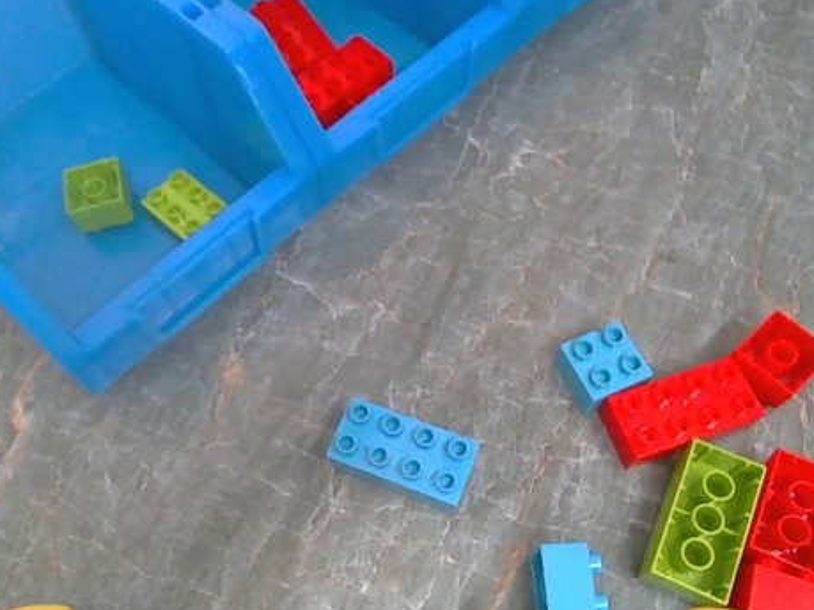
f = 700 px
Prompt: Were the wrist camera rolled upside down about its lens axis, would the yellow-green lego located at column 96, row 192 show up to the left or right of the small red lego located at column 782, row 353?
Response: Right

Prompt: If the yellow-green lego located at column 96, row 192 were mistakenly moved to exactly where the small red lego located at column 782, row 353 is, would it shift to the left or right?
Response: Right

